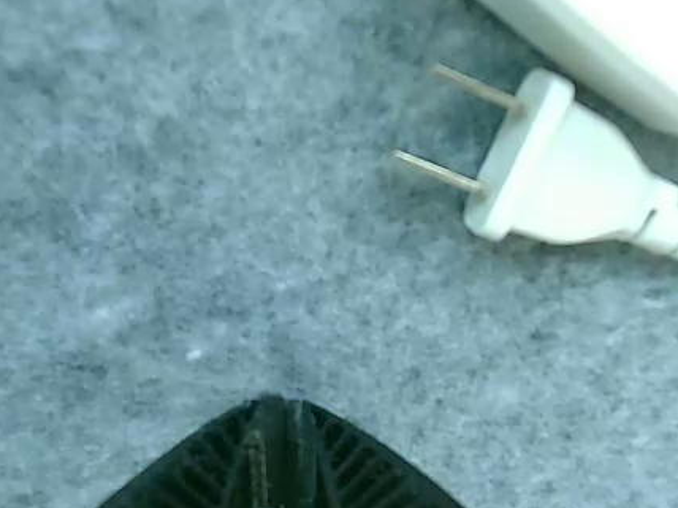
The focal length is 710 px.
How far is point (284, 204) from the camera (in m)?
0.11
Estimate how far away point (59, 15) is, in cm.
10.3
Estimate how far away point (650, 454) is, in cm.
12.4
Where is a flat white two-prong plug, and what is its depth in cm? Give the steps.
Location: (564, 184)
Edges: (520, 235), (611, 123)
Span in pixels = √((611 − 520)² + (235 − 123)²) = 144 px
Physical span ≈ 2.0 cm
Depth = focal length × physical span / span in pixels = 710 × 2.0 / 144 = 9.9 cm
